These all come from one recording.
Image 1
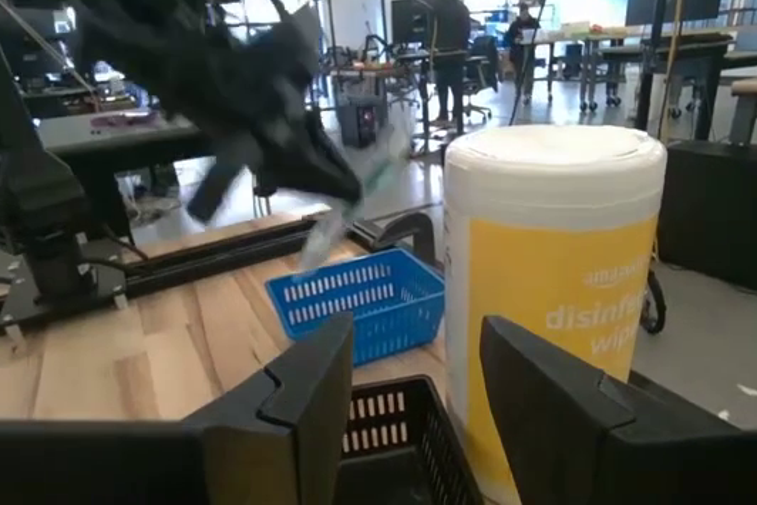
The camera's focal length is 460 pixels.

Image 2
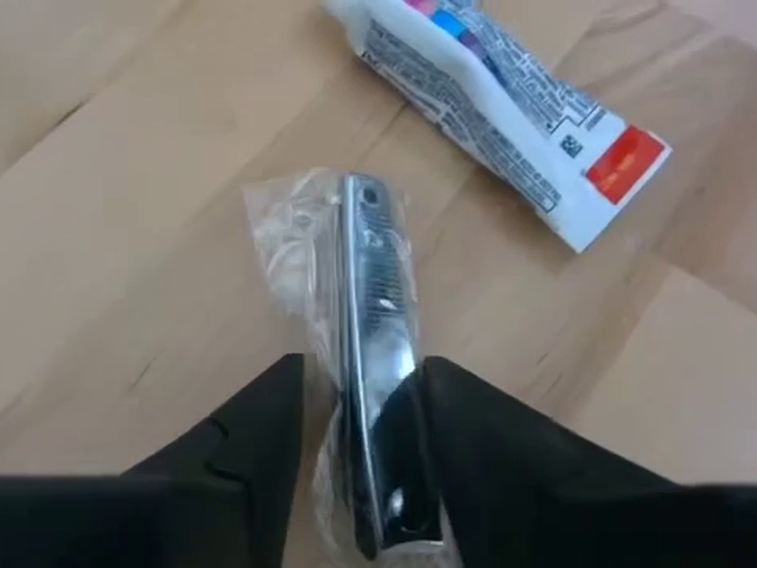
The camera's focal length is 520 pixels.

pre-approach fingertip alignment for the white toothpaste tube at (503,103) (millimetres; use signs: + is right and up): 27, 54
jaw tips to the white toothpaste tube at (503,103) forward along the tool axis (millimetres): 20
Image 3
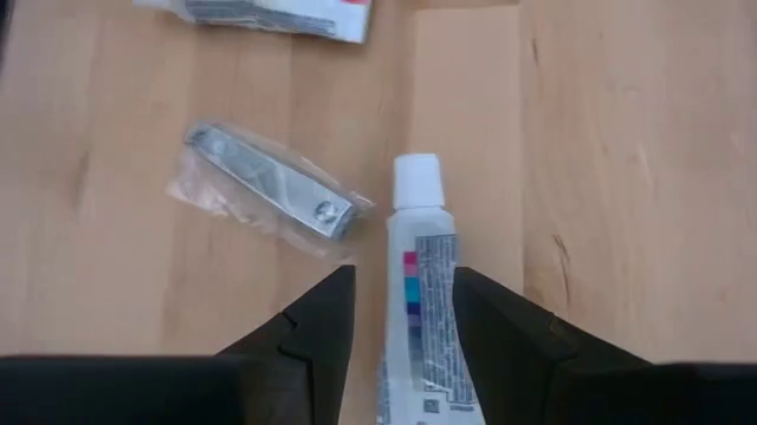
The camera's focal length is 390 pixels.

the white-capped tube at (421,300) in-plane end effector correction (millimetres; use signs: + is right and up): 4, -11
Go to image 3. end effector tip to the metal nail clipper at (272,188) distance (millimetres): 62
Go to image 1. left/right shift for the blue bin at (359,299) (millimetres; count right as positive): -38
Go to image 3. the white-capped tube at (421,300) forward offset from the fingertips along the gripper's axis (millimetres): 7
